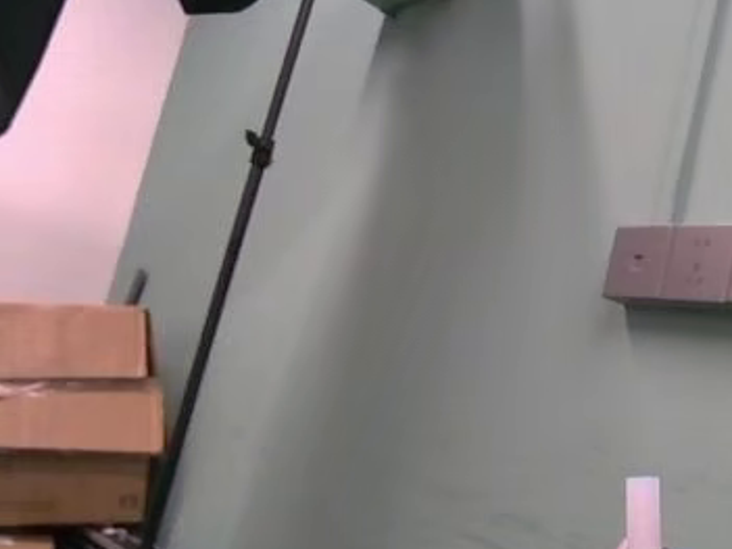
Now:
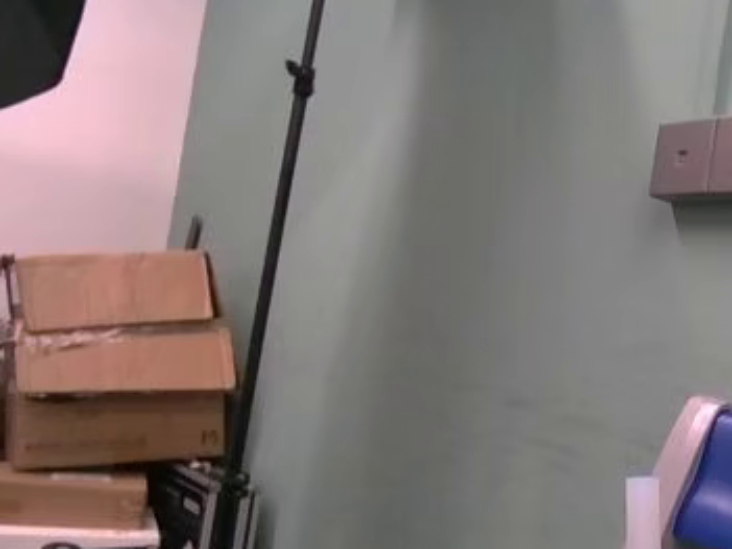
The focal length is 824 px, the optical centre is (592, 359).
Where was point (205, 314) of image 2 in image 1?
[138, 373]
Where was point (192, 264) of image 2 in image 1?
[130, 320]
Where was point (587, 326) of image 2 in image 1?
[531, 422]
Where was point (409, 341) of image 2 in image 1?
[348, 420]
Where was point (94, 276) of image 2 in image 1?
[22, 327]
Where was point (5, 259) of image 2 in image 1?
out of view
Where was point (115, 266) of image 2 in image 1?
[47, 317]
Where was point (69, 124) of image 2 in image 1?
[18, 167]
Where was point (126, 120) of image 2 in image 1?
[78, 167]
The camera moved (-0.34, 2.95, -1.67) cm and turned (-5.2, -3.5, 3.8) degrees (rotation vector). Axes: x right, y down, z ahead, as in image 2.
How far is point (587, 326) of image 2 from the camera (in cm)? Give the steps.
Same point in image 1: (531, 422)
Lens distortion: small
Without the rotation = (531, 422) rotated by (5.2, 3.5, -3.8) degrees = (583, 349)
Shift in y = 349 - 326 = 23 px
Pixels from centre = 349 - 359 = -10 px
Depth = (focal length * move down - pixels from centre * move ahead) / shift = (824 * 2.95 - (-10) * (-1.67)) / 23 = (2430.8 - 16.7) / 23 = 2414.1 / 23 = 105.0 cm
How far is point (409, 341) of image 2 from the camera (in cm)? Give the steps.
Same point in image 1: (348, 420)
Lens distortion: small
Without the rotation = (348, 420) rotated by (5.2, 3.5, -3.8) degrees = (405, 359)
Shift in y = 359 - 341 = 18 px
Pixels from centre = 359 - 359 = 0 px
Depth = (focal length * move down - pixels from centre * move ahead) / shift = (824 * 2.95 - 0 * (-1.67)) / 18 = (2430.8 - 0) / 18 = 2430.8 / 18 = 135.0 cm
